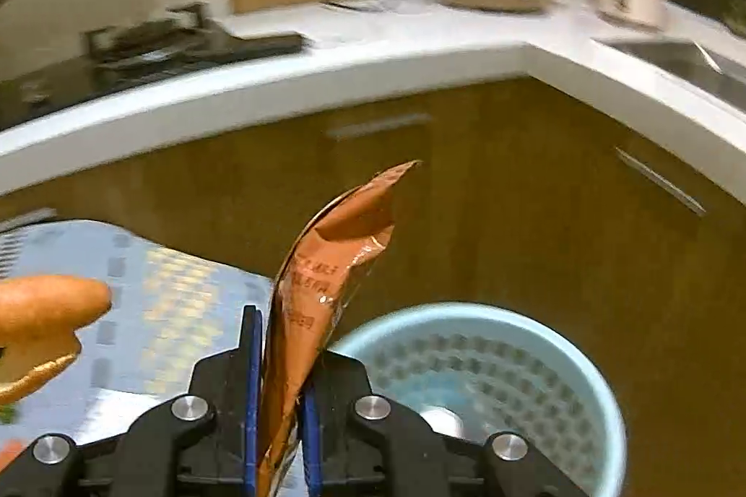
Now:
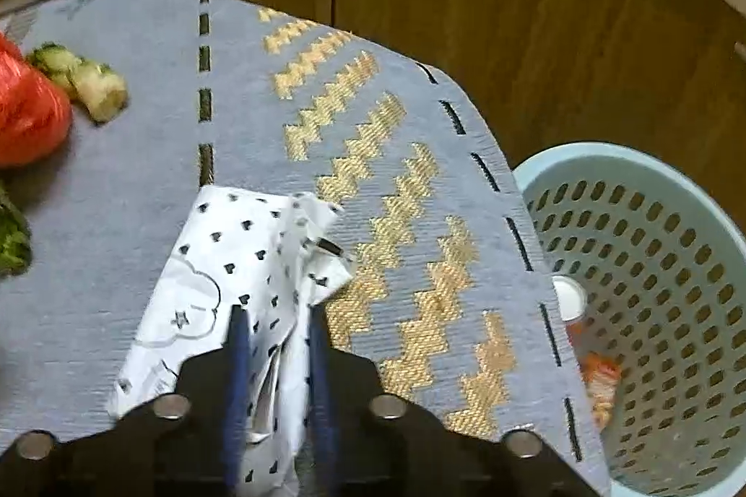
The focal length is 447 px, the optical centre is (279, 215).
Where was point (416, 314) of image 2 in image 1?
hidden
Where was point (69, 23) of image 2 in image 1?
[36, 255]
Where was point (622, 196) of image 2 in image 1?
[467, 344]
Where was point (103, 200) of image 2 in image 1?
[50, 389]
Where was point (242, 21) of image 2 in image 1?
[139, 263]
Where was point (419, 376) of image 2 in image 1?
hidden
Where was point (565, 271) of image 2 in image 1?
[441, 407]
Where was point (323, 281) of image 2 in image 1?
hidden
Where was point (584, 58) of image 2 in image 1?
[494, 196]
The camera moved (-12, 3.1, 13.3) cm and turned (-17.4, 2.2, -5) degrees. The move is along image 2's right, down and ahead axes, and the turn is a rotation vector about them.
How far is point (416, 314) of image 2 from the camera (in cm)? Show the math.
In image 1: hidden, so can't triangulate
Estimated depth ≈ 13.5 cm
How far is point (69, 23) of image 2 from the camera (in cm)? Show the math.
In image 1: (36, 255)
Lens distortion: too large to triangulate
Estimated depth ≈ 28.1 cm
